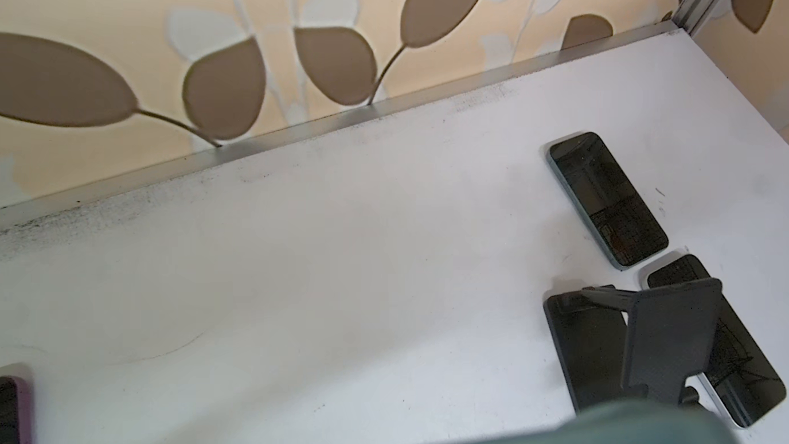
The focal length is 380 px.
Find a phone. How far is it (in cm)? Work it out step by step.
Location: (615, 213)
Endpoints: (566, 139), (646, 258)
Apparent size = √((646 − 566)² + (258 − 139)²) = 143 px
Actual size ≈ 14.5 cm
Depth = focal length × actual size / apparent size = 380 × 14.5 / 143 = 38.5 cm
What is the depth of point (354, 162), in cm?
38.0
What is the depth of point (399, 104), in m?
0.434
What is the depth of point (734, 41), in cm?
56.8
